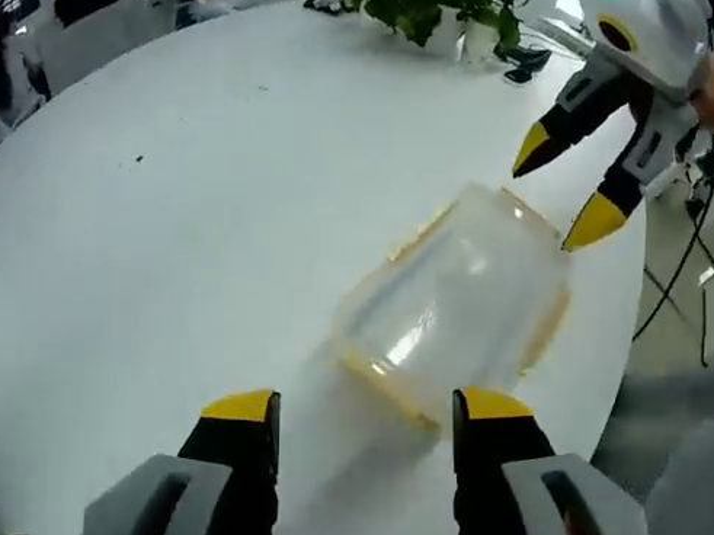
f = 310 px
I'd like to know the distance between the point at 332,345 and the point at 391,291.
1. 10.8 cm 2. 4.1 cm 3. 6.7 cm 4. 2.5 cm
3
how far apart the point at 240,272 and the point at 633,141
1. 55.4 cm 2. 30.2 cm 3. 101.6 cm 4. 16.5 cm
2
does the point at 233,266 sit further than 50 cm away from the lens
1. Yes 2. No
2
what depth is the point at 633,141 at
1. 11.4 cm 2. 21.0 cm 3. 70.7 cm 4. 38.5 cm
1
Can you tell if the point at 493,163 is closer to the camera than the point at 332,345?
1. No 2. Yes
1
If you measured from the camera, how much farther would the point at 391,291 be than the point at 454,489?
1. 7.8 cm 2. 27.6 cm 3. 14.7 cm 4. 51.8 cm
1
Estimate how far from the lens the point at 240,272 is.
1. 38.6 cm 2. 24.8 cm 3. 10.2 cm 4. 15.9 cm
2
